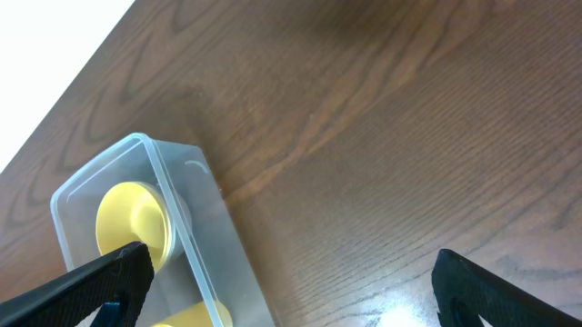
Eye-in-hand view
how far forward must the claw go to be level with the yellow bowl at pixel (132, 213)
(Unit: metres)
About 0.231 metres along the axis.
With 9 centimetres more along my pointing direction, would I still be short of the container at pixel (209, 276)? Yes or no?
yes
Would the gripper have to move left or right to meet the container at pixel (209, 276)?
I'm going with left.
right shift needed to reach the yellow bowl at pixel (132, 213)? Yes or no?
no
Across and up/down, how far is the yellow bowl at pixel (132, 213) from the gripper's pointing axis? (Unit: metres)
The gripper should go 0.195 metres to the left and 0.138 metres down.
